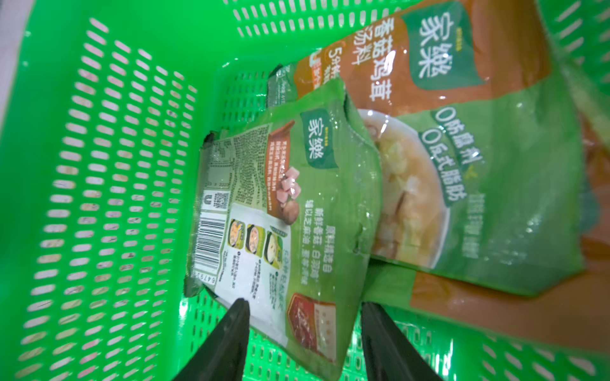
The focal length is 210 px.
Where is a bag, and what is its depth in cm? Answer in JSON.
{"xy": [456, 85], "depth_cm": 9.1}
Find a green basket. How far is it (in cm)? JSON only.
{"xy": [136, 74], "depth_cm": 14.0}
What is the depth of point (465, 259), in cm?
8.3
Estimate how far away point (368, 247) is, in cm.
8.7
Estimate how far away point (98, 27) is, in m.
0.121
